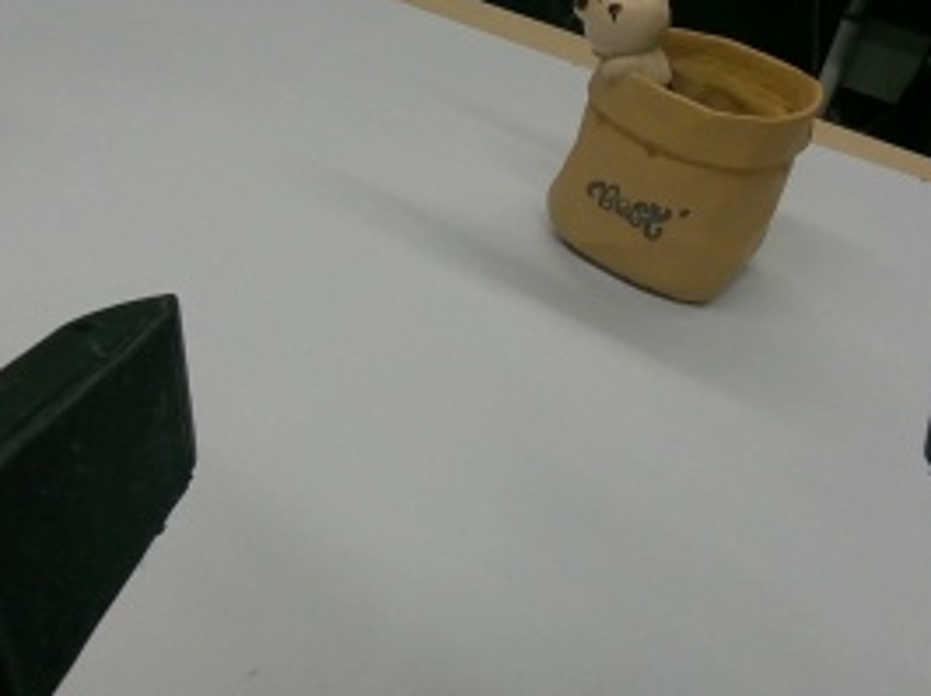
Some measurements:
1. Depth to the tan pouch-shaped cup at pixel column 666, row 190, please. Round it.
10 inches
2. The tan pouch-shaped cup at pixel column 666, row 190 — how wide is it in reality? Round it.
3 inches
